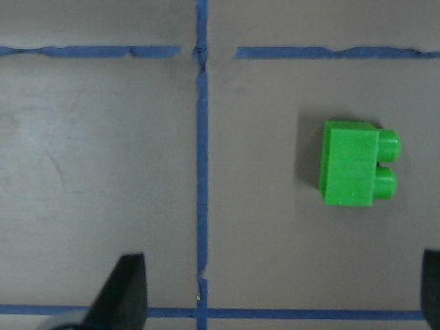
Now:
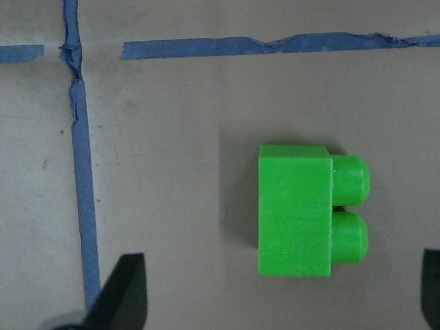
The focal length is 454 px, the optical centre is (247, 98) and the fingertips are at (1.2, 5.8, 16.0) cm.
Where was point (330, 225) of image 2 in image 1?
[374, 173]
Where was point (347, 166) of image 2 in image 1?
[388, 136]
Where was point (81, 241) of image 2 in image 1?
[197, 181]
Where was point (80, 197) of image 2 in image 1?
[198, 152]
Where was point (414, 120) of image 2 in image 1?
[430, 107]
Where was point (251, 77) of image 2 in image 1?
[323, 74]
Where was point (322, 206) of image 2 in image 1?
[369, 161]
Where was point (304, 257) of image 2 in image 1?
[355, 193]
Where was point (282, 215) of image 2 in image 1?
[342, 166]
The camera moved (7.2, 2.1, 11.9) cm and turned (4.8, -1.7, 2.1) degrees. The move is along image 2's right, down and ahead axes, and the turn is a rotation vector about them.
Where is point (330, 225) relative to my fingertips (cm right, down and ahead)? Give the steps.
Same point in image 1: (374, 173)
Lens distortion: small
Without the rotation = (374, 173) rotated by (-4.8, 1.7, -2.1) degrees = (394, 208)
Parallax in x = 394 - 330 = 64 px
Pixels from centre = 394 - 247 = 147 px
Depth = (focal length · move right - pixels from centre · move ahead) / parallax = (454 · 7.2 - 147 · 11.9) / 64 = (3268.8 - 1749.3) / 64 = 1519.5 / 64 = 23.7 cm
Right of the camera = (x - centre x) · depth / focal length = (330 - 247) · 23.7 / 454 = 4.3 cm
Down from the camera = (y - centre y) · depth / focal length = (225 - 98) · 23.7 / 454 = 6.6 cm
Offset = (right, down, depth) - fingertips = (4.3, 6.6, 23.7) - (1.2, 5.8, 16.0) = (3.1, 0.8, 7.7) cm
Would closing now pinch that exact spot? no
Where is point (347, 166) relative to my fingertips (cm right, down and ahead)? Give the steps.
Same point in image 1: (388, 136)
Lens distortion: small
Without the rotation = (388, 136) rotated by (-4.8, 1.7, -2.1) degrees = (406, 170)
Parallax in x = 406 - 347 = 59 px
Pixels from centre = 406 - 247 = 159 px
Depth = (focal length · move right - pixels from centre · move ahead) / parallax = (454 · 7.2 - 159 · 11.9) / 59 = (3268.8 - 1892.1) / 59 = 1376.7 / 59 = 23.3 cm
Right of the camera = (x - centre x) · depth / focal length = (347 - 247) · 23.3 / 454 = 5.1 cm
Down from the camera = (y - centre y) · depth / focal length = (166 - 98) · 23.3 / 454 = 3.5 cm
Offset = (right, down, depth) - fingertips = (5.1, 3.5, 23.3) - (1.2, 5.8, 16.0) = (3.9, -2.3, 7.3) cm
Would closing now pinch that exact spot? no
